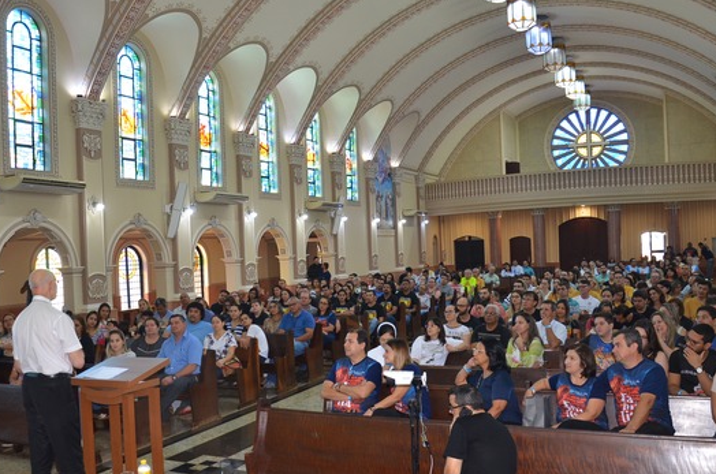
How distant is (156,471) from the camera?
18.5 feet

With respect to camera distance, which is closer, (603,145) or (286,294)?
(286,294)

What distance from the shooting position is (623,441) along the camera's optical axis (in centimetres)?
457

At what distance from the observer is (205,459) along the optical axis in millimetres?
7013

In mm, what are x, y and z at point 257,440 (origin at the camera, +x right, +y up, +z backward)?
(-785, -1591, -5728)

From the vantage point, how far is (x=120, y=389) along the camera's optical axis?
5.18 metres

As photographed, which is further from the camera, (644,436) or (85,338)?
(85,338)

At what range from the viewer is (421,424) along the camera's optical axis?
16.0ft

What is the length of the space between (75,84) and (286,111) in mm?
7490

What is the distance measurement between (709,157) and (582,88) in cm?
829

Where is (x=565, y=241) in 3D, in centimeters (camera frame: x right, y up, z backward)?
(850, -17, -3066)

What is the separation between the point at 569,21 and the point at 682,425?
1845 centimetres

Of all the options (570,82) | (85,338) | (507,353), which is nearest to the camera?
(507,353)

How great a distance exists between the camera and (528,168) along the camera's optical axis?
105ft

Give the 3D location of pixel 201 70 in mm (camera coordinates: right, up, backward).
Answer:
(-3404, 3625, -15967)

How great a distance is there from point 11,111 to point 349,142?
13.3 metres

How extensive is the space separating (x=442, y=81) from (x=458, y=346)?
18.3 m

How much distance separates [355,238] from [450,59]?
6590mm

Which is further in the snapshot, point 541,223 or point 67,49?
point 541,223

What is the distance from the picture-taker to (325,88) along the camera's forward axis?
2020 cm

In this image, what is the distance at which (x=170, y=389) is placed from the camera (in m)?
8.13

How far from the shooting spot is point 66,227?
44.8ft

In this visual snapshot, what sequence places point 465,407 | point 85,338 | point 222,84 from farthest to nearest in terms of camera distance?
1. point 222,84
2. point 85,338
3. point 465,407
